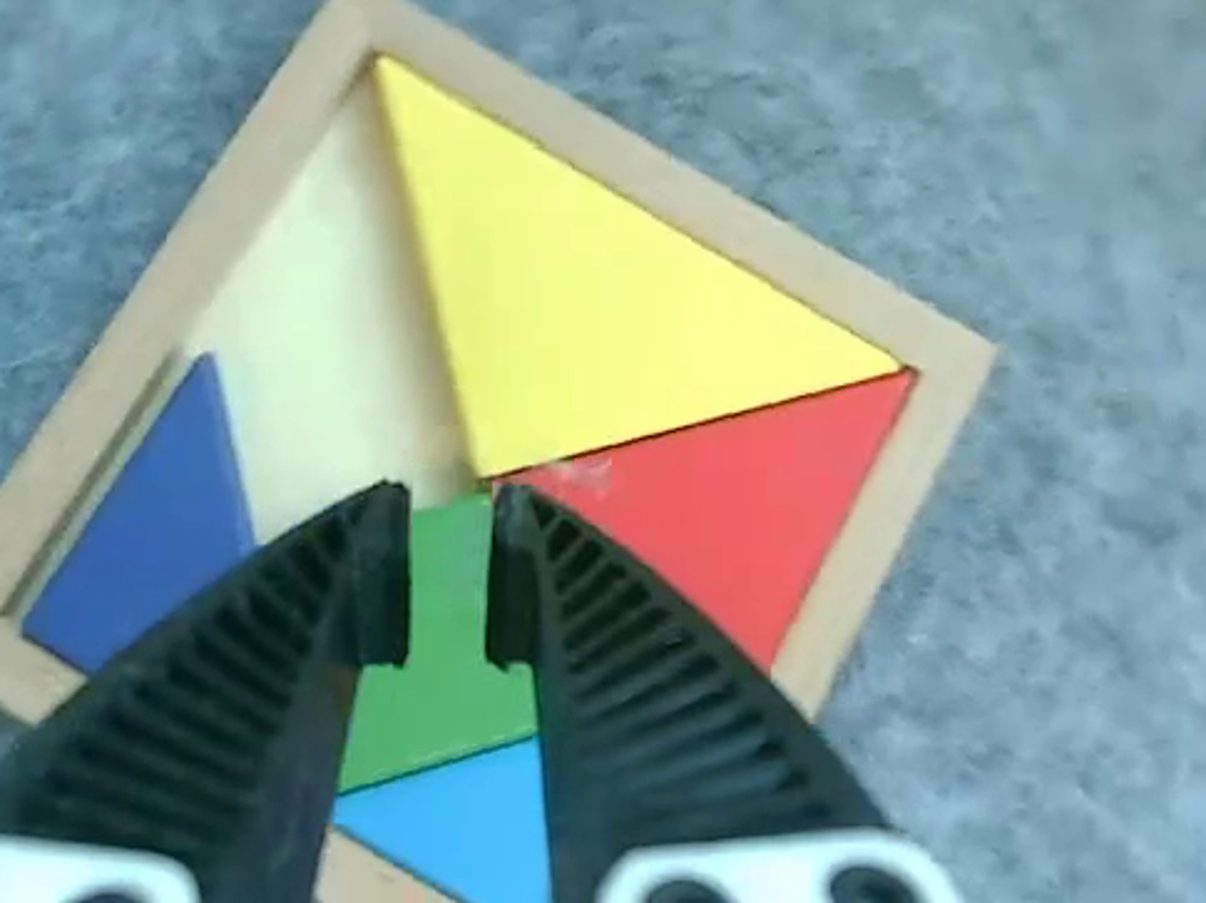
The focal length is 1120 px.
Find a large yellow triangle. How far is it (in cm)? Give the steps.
Position in the image: (578, 294)
Edges: (487, 474), (642, 211)
Size in the image = sqrt((642 - 487)**2 + (474 - 211)**2) = 305 px
True size ~ 5.0 cm
Distance from the camera = focal length * true size / size in the image = 1120 * 5.0 / 305 = 18.4 cm
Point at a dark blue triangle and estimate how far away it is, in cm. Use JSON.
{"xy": [142, 546], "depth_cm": 17.0}
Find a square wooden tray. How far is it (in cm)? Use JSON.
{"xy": [913, 453], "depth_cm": 18.0}
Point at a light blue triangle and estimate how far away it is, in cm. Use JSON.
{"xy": [463, 829], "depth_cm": 16.5}
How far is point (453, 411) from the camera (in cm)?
18.3
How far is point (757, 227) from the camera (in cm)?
18.6
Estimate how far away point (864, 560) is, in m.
0.18
